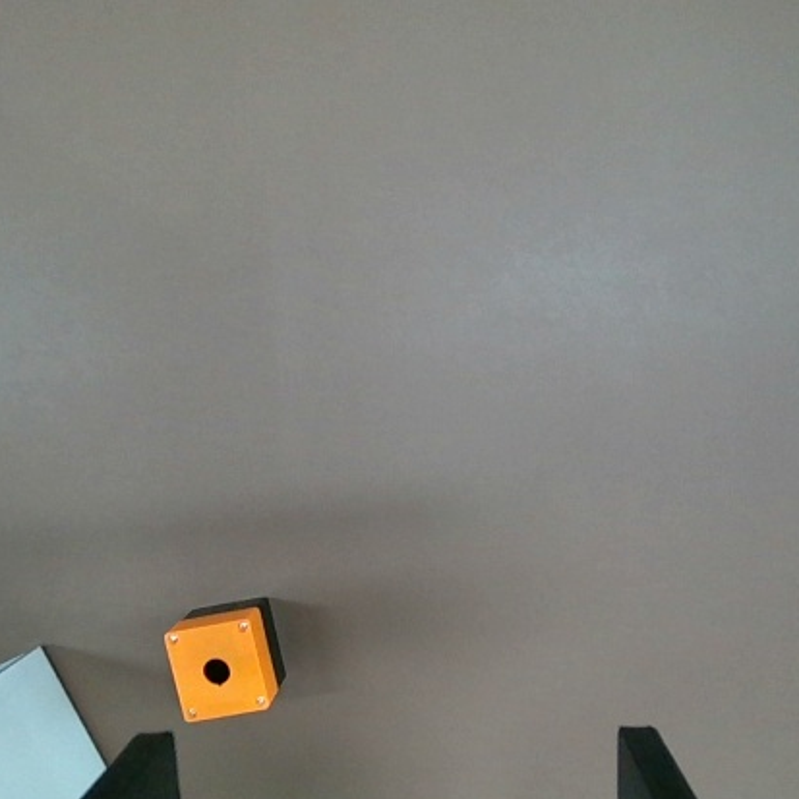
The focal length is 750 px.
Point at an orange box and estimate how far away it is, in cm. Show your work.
Position in the image: (225, 658)
Edge pixels: (173, 672), (279, 649)
Span in pixels = √((279 − 173)² + (672 − 649)²) = 108 px
True span ≈ 8.6 cm
Depth = focal length × true span ÷ span in pixels = 750 × 8.6 ÷ 108 = 59.7 cm
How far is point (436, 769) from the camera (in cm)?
67.4
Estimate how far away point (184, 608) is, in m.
0.656
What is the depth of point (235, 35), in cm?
59.4
